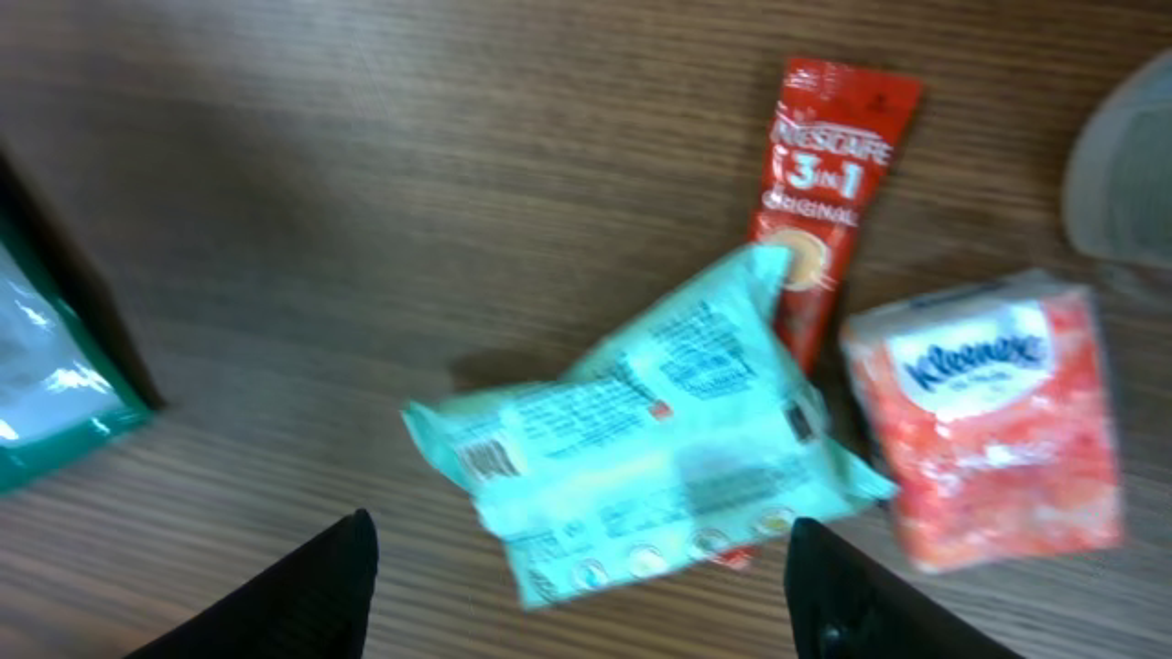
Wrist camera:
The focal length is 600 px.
If you stretched a string from the packet at pixel x=70, y=405 straight to the package at pixel x=978, y=374, how long would it be? Answer in a sentence. -> Between the packet at pixel x=70, y=405 and the package at pixel x=978, y=374, the distance is 12.0 inches.
Say which is nearer to the lens: the package at pixel x=978, y=374 or the packet at pixel x=70, y=405. Answer in a sentence. -> In the comparison between the package at pixel x=978, y=374 and the packet at pixel x=70, y=405, the closer to the camera is the package.
Measure the package at pixel x=978, y=374 for me, longest side. Answer in a sentence. -> The real-world length of the package at pixel x=978, y=374 comes to approximately 3.0 inches.
